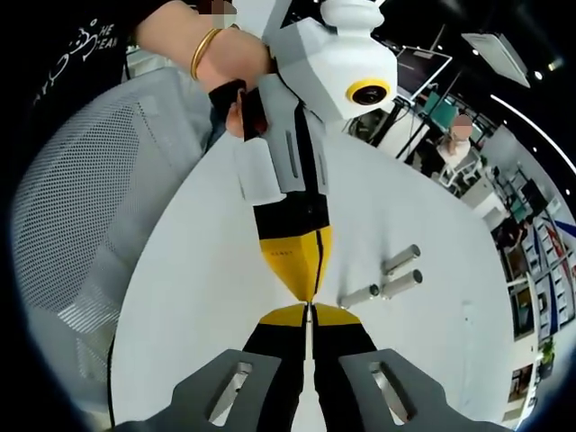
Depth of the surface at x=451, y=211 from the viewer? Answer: ~49.1 centimetres
